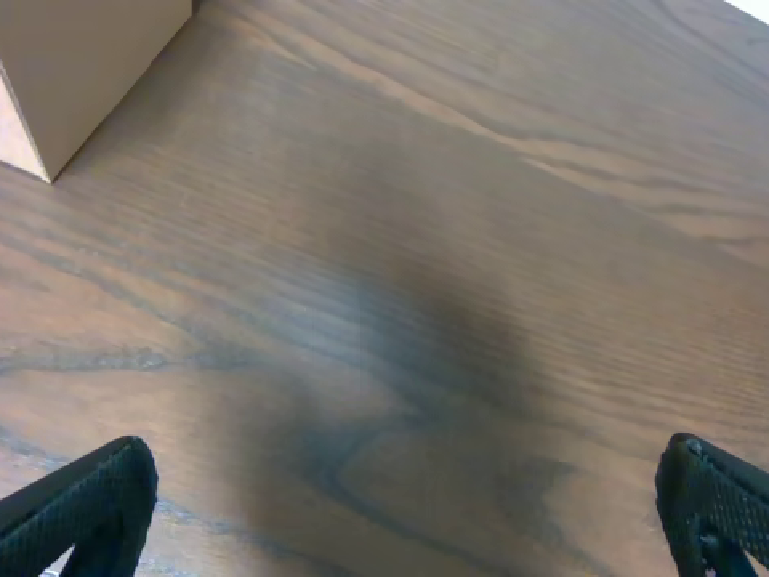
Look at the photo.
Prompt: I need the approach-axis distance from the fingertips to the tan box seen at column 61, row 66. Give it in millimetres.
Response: Roughly 145 millimetres

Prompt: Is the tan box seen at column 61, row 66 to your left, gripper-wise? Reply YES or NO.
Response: YES

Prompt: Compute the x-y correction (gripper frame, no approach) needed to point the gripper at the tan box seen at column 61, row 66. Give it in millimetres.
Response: Left: 133 millimetres, up: 66 millimetres

